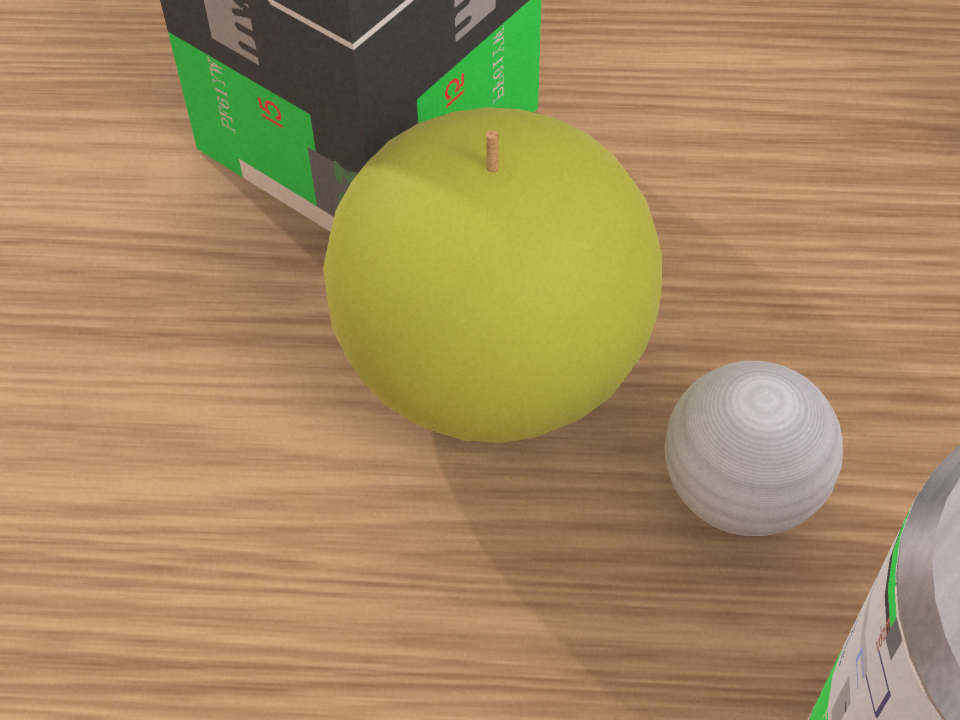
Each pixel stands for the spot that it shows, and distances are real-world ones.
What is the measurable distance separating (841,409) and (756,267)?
0.159 feet

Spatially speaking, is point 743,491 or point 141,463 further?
point 141,463

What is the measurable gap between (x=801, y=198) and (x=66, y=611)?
221 mm

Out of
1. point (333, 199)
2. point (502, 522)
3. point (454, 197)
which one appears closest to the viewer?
point (454, 197)

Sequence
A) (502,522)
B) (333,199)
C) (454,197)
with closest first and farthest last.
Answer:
1. (454,197)
2. (502,522)
3. (333,199)

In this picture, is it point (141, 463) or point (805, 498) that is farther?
point (141, 463)

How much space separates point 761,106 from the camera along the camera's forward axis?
0.410 metres

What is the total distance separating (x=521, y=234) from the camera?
292 millimetres

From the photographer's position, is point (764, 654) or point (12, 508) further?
point (12, 508)

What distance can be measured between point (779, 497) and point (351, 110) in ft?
0.440

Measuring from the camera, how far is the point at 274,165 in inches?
14.89

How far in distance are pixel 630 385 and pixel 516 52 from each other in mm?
98

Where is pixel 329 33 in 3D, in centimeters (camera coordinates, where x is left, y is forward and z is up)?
(3.4, 31.8, 7.4)

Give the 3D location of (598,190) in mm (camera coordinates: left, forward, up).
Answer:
(-26, 302, 37)

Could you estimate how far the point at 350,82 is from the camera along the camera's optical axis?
32.6 cm

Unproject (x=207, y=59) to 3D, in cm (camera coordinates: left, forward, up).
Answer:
(7.0, 36.3, 7.8)

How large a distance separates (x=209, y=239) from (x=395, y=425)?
81mm

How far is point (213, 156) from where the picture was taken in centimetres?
39.8

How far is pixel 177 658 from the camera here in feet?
1.025

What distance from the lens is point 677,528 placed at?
33.0 cm

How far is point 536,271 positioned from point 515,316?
10mm

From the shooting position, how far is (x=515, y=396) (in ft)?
0.988

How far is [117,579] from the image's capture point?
0.324 metres
